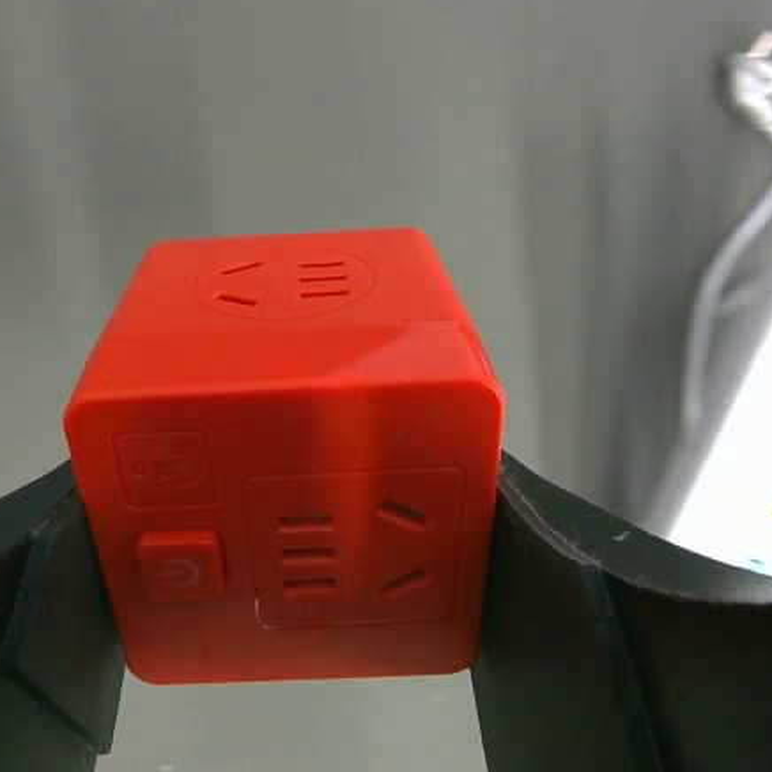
(1) Does the red plug located at <285, 418> measure less than 100 mm from side to side?
1) No
2) Yes
Solution: 2) Yes
